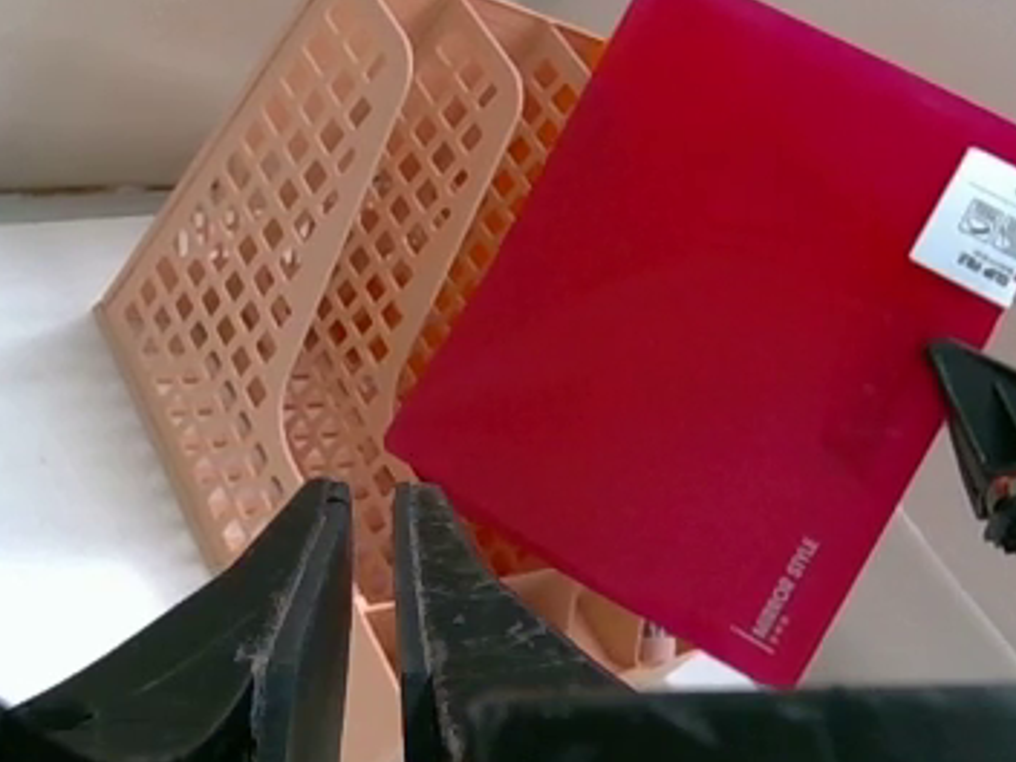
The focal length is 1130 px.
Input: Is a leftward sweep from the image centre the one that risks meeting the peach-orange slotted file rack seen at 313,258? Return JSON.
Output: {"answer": "yes"}
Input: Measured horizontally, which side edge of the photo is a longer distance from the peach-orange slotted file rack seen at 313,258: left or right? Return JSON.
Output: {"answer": "right"}
